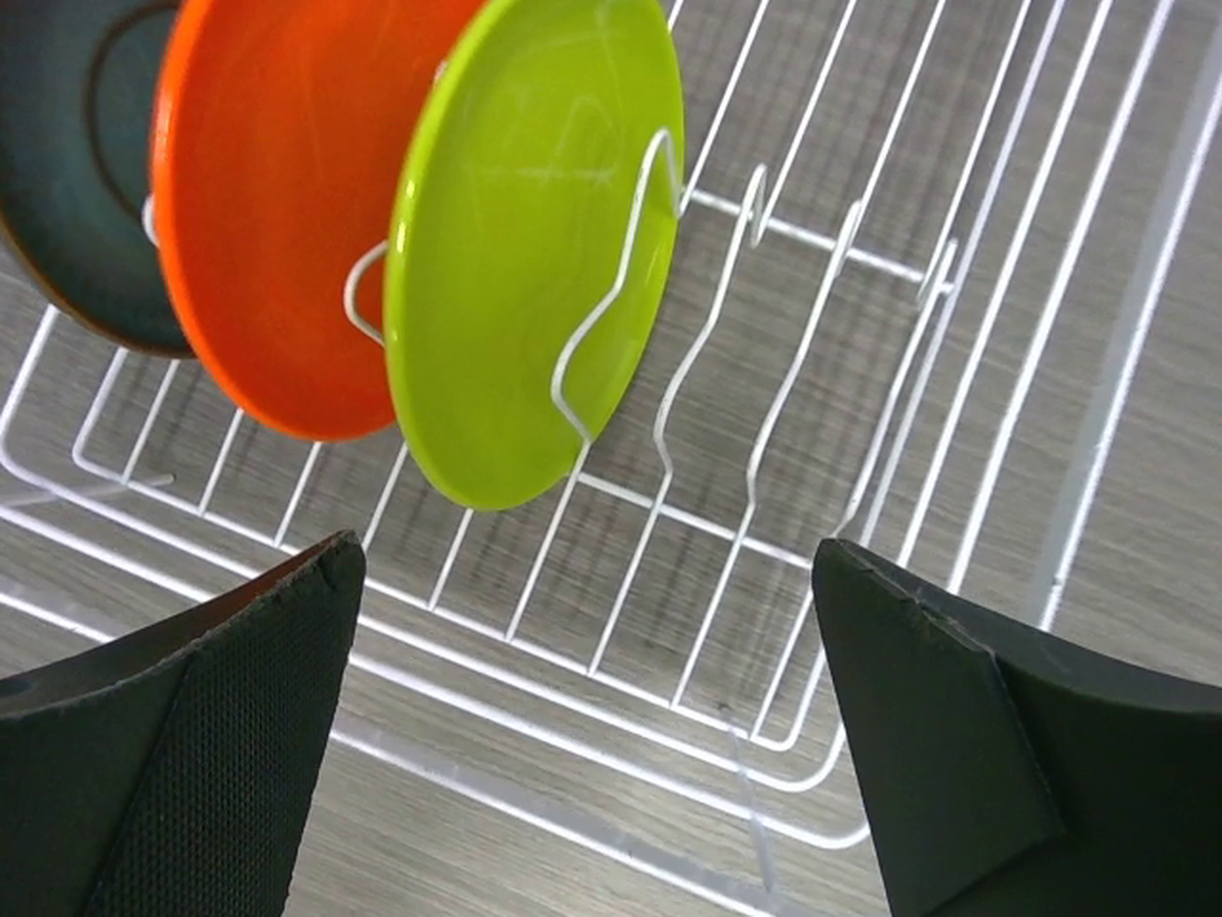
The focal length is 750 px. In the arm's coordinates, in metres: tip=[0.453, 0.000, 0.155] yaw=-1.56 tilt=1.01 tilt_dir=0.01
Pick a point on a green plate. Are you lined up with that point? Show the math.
Green plate: at (537, 251)
Spot straight below the gripper: (600, 558)
Gap right in the image ≈ -0.016 m
Gap up in the image ≈ 0.083 m
Image right, in the arm's axes = (cos(yaw), sin(yaw)) = (cos(-1.56), sin(-1.56)) = (0.011, -1.000)
Image up, in the arm's axes = (-sin(yaw), cos(yaw)) = (1.000, 0.011)
Move = gap right × image right + gap up × image up = -0.016 × (0.011, -1.000) + 0.083 × (1.000, 0.011) = (0.083, 0.017) m
New position = tip + move = (0.453, 0.000) + (0.083, 0.017) = (0.536, 0.017) m
Length of the move = √(0.083² + 0.017²) = 0.085 m
Lined up (within 0.02 m)? 0.085 ≥ 0.02, so no
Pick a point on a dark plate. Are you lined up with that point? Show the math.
Dark plate: at (77, 172)
Spot straight below the gripper: (600, 558)
Gap right in the image ≈ -0.127 m
Gap up in the image ≈ 0.093 m
Image right, in the arm's axes = (cos(yaw), sin(yaw)) = (cos(-1.56), sin(-1.56)) = (0.011, -1.000)
Image up, in the arm's axes = (-sin(yaw), cos(yaw)) = (1.000, 0.011)
Move = gap right × image right + gap up × image up = -0.127 × (0.011, -1.000) + 0.093 × (1.000, 0.011) = (0.092, 0.128) m
New position = tip + move = (0.453, 0.000) + (0.092, 0.128) = (0.545, 0.128) m
Length of the move = √(0.092² + 0.128²) = 0.158 m
Lined up (within 0.02 m)? 0.158 ≥ 0.02, so no
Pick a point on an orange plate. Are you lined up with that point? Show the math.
Orange plate: at (289, 213)
Spot straight below the gripper: (600, 558)
Gap right in the image ≈ -0.078 m
Gap up in the image ≈ 0.087 m
Image right, in the arm's axes = (cos(yaw), sin(yaw)) = (cos(-1.56), sin(-1.56)) = (0.011, -1.000)
Image up, in the arm's axes = (-sin(yaw), cos(yaw)) = (1.000, 0.011)
Move = gap right × image right + gap up × image up = -0.078 × (0.011, -1.000) + 0.087 × (1.000, 0.011) = (0.086, 0.079) m
New position = tip + move = (0.453, 0.000) + (0.086, 0.079) = (0.539, 0.079) m
Length of the move = √(0.086² + 0.079²) = 0.117 m
Lined up (within 0.02 m)? 0.117 ≥ 0.02, so no
